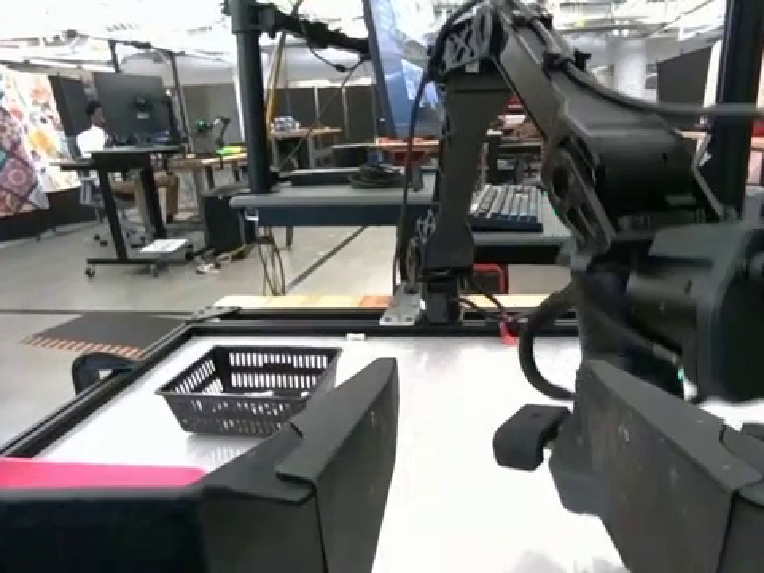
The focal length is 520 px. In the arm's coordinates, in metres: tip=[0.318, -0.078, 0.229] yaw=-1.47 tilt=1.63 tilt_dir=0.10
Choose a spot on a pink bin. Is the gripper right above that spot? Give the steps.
Pink bin: pixel (5, 471)
Going straight down, the gripper lands: below the image
Gap right in the image ≈ -0.325 m
Gap up in the image ≈ 0.217 m
Image right, in the arm's axes = (cos(yaw), sin(yaw)) = (cos(-1.47), sin(-1.47)) = (0.101, -0.995)
Image up, in the arm's axes = (-sin(yaw), cos(yaw)) = (0.995, 0.101)
Move = gap right × image right + gap up × image up = -0.325 × (0.101, -0.995) + 0.217 × (0.995, 0.101) = (0.183, 0.345) m
New position = tip + move = (0.318, -0.078) + (0.183, 0.345) = (0.501, 0.267) m
Length of the move = √(0.183² + 0.345²) = 0.391 m
Lined up (within 0.02 m)? 0.391 ≥ 0.02, so no
